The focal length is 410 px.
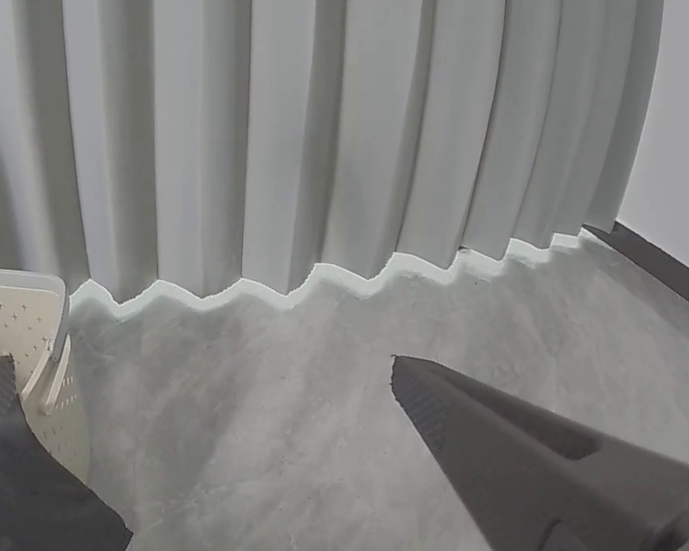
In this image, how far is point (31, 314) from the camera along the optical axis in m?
0.48

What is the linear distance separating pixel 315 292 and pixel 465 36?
73.6cm

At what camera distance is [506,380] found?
96.4cm

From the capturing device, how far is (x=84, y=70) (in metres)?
0.61

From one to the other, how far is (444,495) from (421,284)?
616 mm

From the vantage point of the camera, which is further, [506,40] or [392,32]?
[506,40]

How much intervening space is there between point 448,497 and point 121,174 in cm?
85.6

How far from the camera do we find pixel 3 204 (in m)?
0.71

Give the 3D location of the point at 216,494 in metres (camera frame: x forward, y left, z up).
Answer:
(0.645, 0.180, -0.365)

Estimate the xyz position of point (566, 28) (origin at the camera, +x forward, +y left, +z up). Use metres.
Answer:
(0.998, -0.656, 0.605)

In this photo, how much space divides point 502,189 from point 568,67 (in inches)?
15.21

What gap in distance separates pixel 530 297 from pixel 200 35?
110.5cm

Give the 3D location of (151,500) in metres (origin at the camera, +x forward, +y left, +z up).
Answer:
(0.602, 0.271, -0.378)

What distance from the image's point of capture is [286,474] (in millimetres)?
706

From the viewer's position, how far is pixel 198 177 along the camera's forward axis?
812 mm

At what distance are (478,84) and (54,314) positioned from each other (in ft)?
3.32

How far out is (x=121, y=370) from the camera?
78.6 centimetres

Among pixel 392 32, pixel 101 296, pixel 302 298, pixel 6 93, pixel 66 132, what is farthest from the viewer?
pixel 302 298

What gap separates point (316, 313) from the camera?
1.06m

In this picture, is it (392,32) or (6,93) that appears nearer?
(6,93)

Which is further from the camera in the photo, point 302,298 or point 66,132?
point 302,298

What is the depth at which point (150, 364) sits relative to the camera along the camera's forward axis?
0.82 metres

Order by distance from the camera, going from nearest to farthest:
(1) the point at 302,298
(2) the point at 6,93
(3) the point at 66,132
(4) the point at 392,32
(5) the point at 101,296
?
(2) the point at 6,93, (3) the point at 66,132, (4) the point at 392,32, (5) the point at 101,296, (1) the point at 302,298
